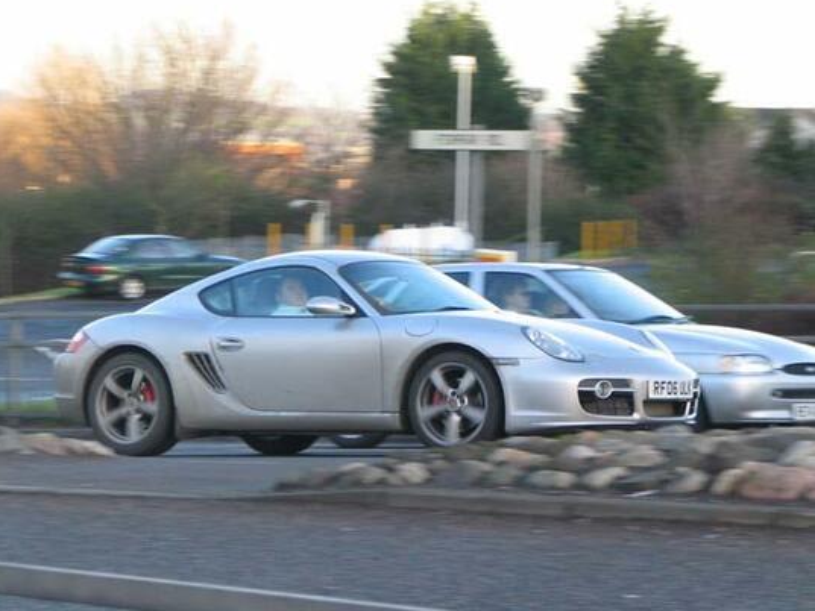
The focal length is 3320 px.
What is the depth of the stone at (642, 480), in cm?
1535.2
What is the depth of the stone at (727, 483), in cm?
1495.3
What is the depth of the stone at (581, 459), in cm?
1603.1
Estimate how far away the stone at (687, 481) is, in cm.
1518.0
